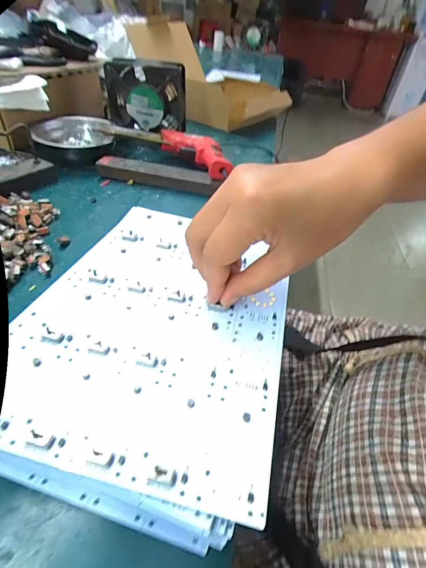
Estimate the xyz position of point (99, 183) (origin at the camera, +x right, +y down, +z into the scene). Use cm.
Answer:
(-15.7, -14.0, 45.9)

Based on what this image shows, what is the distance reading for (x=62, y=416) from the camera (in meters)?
0.18

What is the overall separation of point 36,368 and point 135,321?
0.217 feet

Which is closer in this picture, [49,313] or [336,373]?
[49,313]

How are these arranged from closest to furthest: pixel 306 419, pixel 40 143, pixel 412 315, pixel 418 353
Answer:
pixel 418 353
pixel 306 419
pixel 40 143
pixel 412 315

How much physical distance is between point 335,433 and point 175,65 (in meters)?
0.51

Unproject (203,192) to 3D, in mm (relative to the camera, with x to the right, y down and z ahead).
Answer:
(-12, -121, 439)

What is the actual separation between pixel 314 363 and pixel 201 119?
546 mm

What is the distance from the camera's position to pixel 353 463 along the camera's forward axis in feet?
0.78

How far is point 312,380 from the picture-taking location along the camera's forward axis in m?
0.33

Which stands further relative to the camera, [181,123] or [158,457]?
[181,123]

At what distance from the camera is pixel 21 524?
168 mm

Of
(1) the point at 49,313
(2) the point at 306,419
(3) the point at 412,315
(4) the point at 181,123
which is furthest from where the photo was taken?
(3) the point at 412,315

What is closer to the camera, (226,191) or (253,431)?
(253,431)

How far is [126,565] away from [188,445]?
0.06 metres

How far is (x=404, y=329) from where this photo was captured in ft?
1.28

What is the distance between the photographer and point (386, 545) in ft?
0.64

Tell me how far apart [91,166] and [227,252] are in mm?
372

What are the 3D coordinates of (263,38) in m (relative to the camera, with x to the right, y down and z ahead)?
(0.221, -1.065, 1.434)

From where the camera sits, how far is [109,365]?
202 millimetres

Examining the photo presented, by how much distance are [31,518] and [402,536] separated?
20.8cm

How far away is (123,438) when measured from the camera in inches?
6.70

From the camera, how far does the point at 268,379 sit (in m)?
0.20
